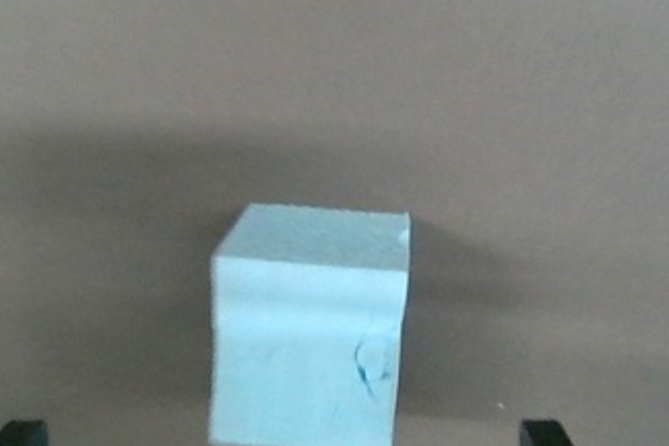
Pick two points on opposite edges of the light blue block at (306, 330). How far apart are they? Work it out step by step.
Actual size ≈ 5.4 cm
Edges: (214, 323), (399, 338)
Apparent size = √((399 - 214)² + (338 - 323)²) = 186 px
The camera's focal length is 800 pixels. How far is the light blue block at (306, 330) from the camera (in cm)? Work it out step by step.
Distance from the camera = focal length · actual size / apparent size = 800 · 5.4 / 186 = 23.2 cm
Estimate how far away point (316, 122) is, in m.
0.286
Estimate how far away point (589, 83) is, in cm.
27.4
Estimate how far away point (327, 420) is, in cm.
24.0
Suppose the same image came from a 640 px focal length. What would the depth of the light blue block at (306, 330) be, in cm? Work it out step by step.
Distance from the camera = focal length · actual size / apparent size = 640 · 5.4 / 186 = 18.6 cm
